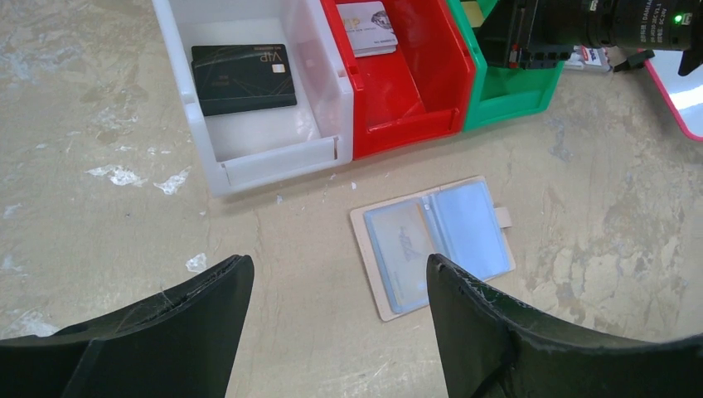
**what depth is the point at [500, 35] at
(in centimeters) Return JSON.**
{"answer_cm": 33.9}

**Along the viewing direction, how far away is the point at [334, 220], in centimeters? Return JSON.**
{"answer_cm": 32.6}

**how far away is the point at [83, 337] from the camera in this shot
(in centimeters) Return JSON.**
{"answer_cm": 6.4}

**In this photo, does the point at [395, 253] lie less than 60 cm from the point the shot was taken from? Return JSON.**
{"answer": true}

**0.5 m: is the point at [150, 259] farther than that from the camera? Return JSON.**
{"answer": false}

